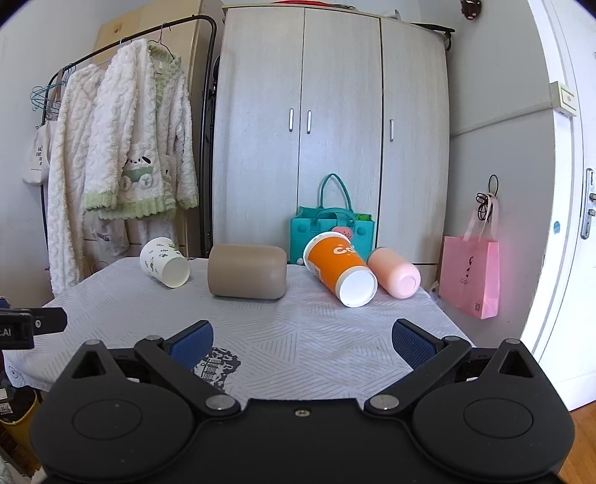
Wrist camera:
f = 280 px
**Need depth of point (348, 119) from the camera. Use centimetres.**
roughly 102.1 cm

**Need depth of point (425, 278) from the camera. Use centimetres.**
roughly 124.4 cm

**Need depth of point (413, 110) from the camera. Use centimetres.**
roughly 102.0 cm

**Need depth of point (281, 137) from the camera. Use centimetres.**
roughly 102.7 cm

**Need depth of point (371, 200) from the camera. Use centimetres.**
roughly 112.1 cm

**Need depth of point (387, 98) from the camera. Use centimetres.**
roughly 100.0 cm

